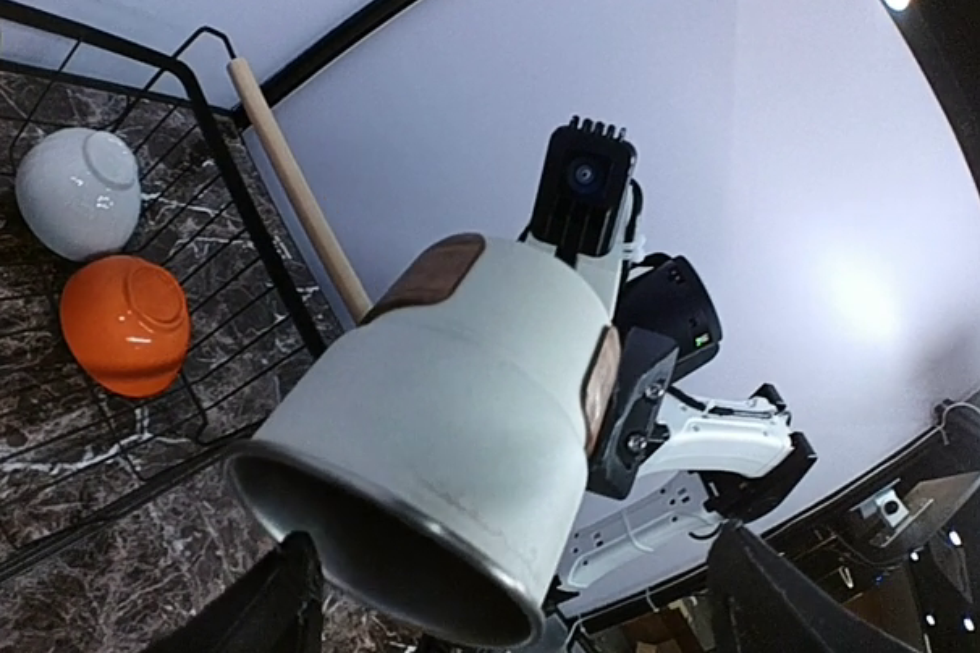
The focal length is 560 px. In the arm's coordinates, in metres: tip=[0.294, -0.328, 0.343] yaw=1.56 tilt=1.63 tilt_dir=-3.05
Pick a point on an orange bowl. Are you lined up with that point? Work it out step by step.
Orange bowl: at (123, 304)
Going straight down, the gripper lands at: (517, 560)
Gap right in the image ≈ -0.112 m
Gap up in the image ≈ 0.228 m
Image right, in the arm's axes = (cos(yaw), sin(yaw)) = (cos(1.56), sin(1.56)) = (0.011, 1.000)
Image up, in the arm's axes = (-sin(yaw), cos(yaw)) = (-1.000, 0.011)
Move = gap right × image right + gap up × image up = -0.112 × (0.011, 1.000) + 0.228 × (-1.000, 0.011) = (-0.229, -0.109) m
New position = tip + move = (0.294, -0.328) + (-0.229, -0.109) = (0.065, -0.437) m
Distance to move = √((-0.229)² + (-0.109)²) = 0.254 m
Lined up (within 0.02 m)? 0.254 ≥ 0.02, so no
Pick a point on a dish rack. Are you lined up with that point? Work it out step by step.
Dish rack: at (88, 454)
Going straight down, the gripper lands at: (517, 560)
Gap right in the image ≈ -0.048 m
Gap up in the image ≈ 0.173 m
Image right, in the arm's axes = (cos(yaw), sin(yaw)) = (cos(1.56), sin(1.56)) = (0.011, 1.000)
Image up, in the arm's axes = (-sin(yaw), cos(yaw)) = (-1.000, 0.011)
Move = gap right × image right + gap up × image up = -0.048 × (0.011, 1.000) + 0.173 × (-1.000, 0.011) = (-0.174, -0.046) m
New position = tip + move = (0.294, -0.328) + (-0.174, -0.046) = (0.120, -0.374) m
Distance to move = √((-0.174)² + (-0.046)²) = 0.180 m
Lined up (within 0.02 m)? 0.180 ≥ 0.02, so no
